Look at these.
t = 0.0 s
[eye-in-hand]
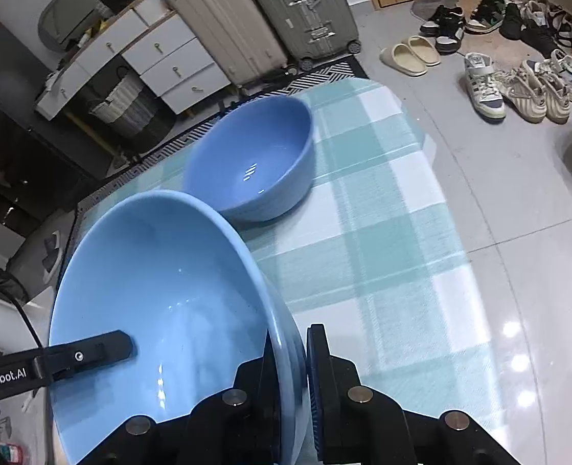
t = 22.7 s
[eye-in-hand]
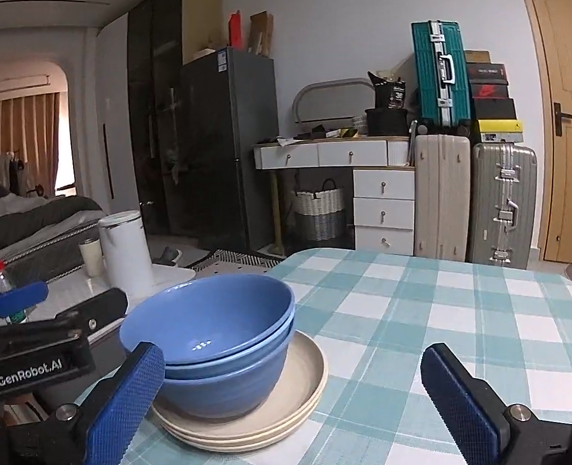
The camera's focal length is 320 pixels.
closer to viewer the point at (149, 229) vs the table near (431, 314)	the table near (431, 314)
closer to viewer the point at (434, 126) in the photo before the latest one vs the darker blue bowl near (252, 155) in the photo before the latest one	the darker blue bowl near (252, 155) in the photo before the latest one
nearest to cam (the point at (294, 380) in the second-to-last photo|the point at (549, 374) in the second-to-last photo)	the point at (294, 380) in the second-to-last photo
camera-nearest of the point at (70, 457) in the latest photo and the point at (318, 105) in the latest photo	the point at (70, 457) in the latest photo
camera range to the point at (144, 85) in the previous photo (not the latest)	148.1 cm
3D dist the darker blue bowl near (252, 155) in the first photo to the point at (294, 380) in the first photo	35.7 cm
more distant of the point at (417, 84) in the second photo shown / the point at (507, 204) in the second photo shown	the point at (417, 84) in the second photo shown
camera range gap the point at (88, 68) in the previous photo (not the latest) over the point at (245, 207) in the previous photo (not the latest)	88.1 cm
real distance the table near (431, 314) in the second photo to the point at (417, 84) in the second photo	152.3 cm
